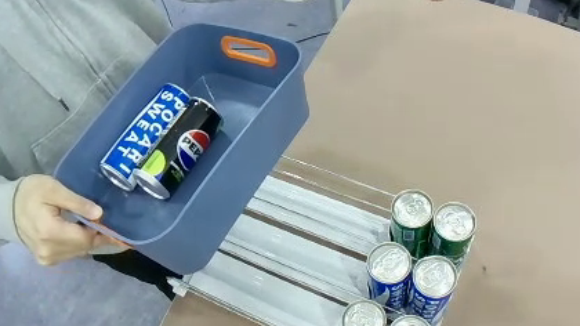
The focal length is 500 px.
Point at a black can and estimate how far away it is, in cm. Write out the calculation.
Location: (192, 133)
Endpoints: (163, 136), (196, 162)
Size in pixels = sqrt((196 - 163)^2 + (162 - 136)^2) = 42 px
True size ≈ 4.7 cm
Depth = focal length * true size / size in pixels = 500 * 4.7 / 42 = 56.0 cm
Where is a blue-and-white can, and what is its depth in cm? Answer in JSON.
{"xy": [162, 112], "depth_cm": 54.3}
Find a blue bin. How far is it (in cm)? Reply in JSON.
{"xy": [242, 71], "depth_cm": 59.8}
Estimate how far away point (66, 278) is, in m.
1.734
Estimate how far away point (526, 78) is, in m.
0.846
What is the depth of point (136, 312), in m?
1.652
